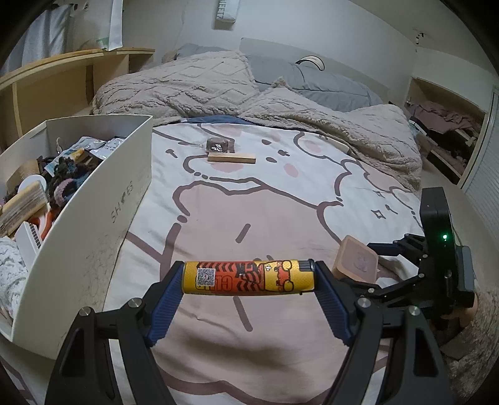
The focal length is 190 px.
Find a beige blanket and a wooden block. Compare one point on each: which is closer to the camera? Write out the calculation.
Beige blanket: pixel (187, 90), depth ≈ 52.1 cm
Wooden block: pixel (231, 159), depth ≈ 37.5 cm
Depths: 37.5 < 52.1
Closer: wooden block
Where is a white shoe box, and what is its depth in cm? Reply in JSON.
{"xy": [94, 218], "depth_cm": 12.5}
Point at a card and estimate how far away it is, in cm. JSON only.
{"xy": [356, 262], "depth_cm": 21.4}
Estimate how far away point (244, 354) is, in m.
0.136
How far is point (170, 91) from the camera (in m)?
0.480
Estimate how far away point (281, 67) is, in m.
0.733
